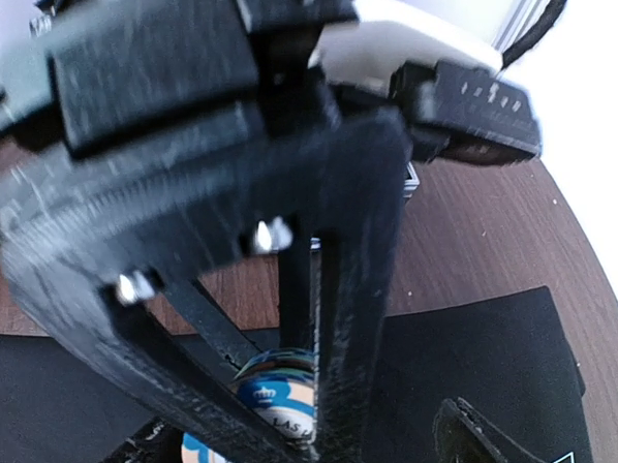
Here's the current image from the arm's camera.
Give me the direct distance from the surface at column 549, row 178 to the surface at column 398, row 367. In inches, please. 13.7 in
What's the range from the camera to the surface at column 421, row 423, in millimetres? 188 mm
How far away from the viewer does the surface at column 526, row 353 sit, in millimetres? 223 mm
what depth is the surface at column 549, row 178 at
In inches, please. 15.1 in
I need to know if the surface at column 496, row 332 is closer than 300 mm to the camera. yes
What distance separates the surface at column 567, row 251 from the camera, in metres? 0.314 m
